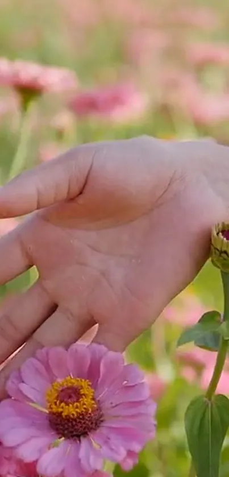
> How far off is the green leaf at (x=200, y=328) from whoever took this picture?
~21.7 inches
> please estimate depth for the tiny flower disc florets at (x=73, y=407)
~21.6 inches
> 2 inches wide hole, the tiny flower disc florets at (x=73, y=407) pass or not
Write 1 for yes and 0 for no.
1
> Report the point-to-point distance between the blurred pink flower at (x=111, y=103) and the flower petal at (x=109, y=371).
~19.5 inches
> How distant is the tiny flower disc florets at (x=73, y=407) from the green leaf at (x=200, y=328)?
~2.5 inches
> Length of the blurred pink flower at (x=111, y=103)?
~2.3 inches
